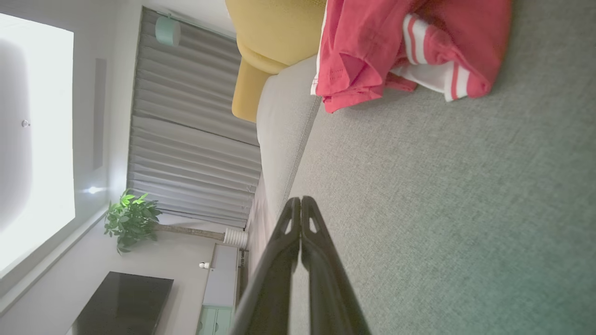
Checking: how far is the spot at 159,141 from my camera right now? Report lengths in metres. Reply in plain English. 3.5 m from the camera.
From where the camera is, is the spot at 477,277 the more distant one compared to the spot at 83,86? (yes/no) no
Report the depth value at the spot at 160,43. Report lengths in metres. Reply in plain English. Looks like 3.1 m.
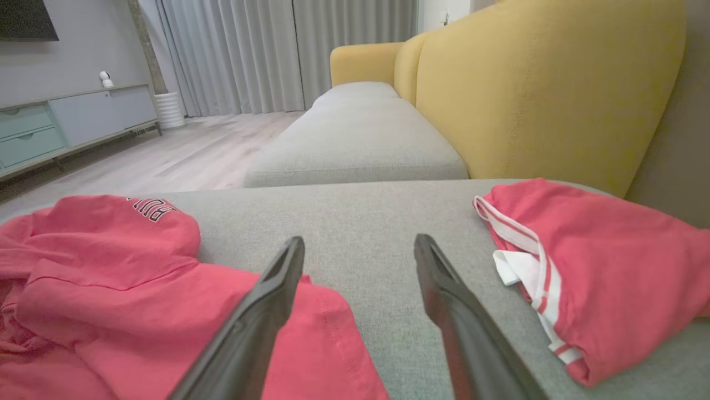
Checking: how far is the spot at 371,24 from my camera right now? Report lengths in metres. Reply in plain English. 3.2 m from the camera.
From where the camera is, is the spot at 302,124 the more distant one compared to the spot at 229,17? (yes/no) no
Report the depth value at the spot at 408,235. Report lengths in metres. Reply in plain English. Looks like 0.3 m.
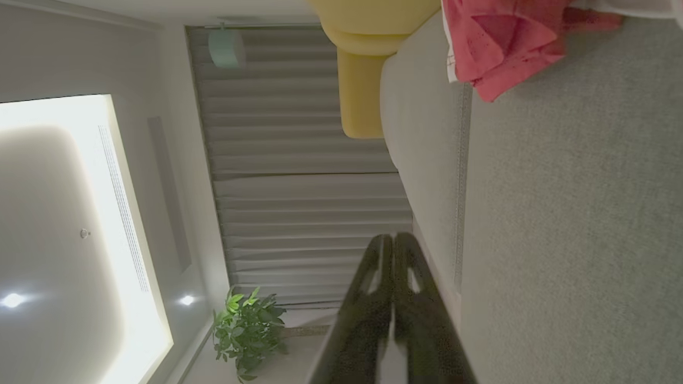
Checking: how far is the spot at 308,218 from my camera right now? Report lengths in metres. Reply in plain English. 4.1 m from the camera.
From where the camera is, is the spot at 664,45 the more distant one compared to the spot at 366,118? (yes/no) no
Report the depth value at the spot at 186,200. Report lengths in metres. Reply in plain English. Looks like 4.1 m.
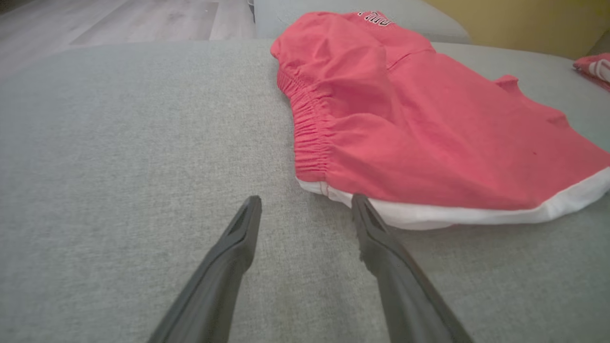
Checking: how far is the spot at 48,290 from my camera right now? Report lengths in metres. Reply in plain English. 0.1 m from the camera.
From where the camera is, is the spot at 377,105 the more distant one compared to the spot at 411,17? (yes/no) no
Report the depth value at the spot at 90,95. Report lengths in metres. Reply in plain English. Looks like 0.2 m.
